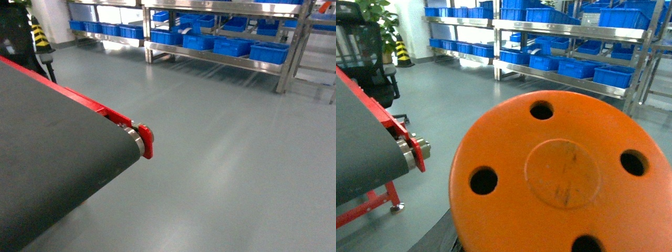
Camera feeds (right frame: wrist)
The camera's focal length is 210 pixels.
Q1. What is the true 3D distance from the orange cap seen at (562, 178) to the surface at (607, 82)? In metres, please. Just the number.
A1. 2.545

Q2. What is the true 3D distance from the black chair seen at (362, 47) to the surface at (548, 191)? In metres, please. Just the number.
A2. 2.245

Q3. What is the true 3D distance from the surface at (540, 145) to the surface at (535, 231)? In metres, please. Just the number.
A3. 0.027

Q4. What is the true 3D distance from the surface at (597, 232) to the surface at (552, 217)? In metres, please. Just the number.
A4. 0.013

